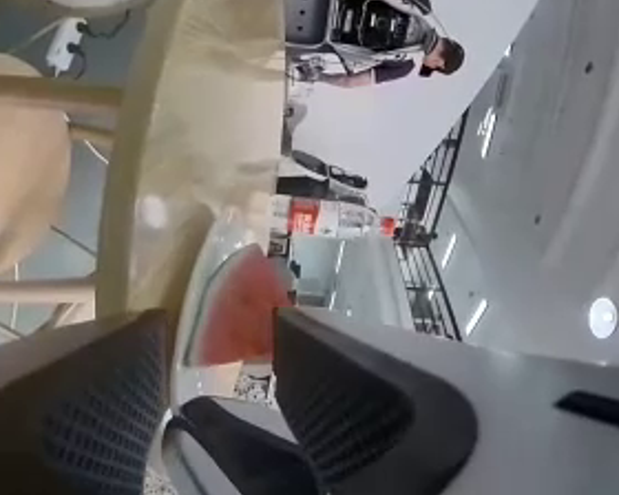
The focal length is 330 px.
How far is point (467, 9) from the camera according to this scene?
2.969 m

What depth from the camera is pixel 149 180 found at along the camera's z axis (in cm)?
11.1

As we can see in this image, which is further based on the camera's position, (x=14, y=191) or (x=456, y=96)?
(x=456, y=96)

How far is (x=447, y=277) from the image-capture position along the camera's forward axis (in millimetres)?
6822

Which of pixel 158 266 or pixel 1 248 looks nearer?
pixel 158 266

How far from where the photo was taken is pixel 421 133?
12.898 feet

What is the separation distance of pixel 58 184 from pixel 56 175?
2.1cm

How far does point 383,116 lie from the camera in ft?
12.174

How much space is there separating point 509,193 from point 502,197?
15.3 centimetres

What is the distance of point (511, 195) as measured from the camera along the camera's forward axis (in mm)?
5892

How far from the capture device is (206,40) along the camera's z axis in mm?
140

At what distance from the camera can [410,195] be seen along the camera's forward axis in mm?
6247

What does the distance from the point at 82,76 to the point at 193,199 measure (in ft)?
3.297

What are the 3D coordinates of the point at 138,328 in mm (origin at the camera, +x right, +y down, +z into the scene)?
(-47, 25, 88)

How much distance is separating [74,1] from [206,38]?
1.119ft

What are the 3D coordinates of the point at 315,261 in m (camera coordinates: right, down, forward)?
(0.103, 0.264, 6.298)

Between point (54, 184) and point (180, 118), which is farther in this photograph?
point (54, 184)
